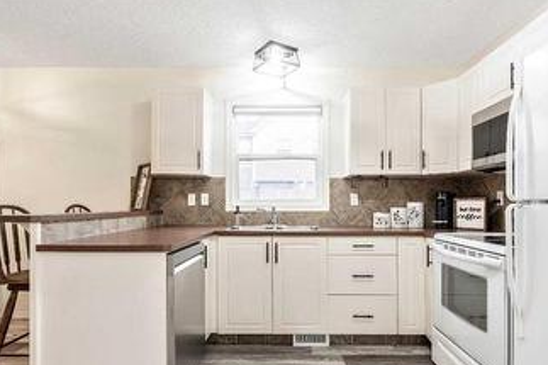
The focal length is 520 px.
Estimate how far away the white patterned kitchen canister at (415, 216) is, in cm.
443.8
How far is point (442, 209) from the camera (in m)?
4.430
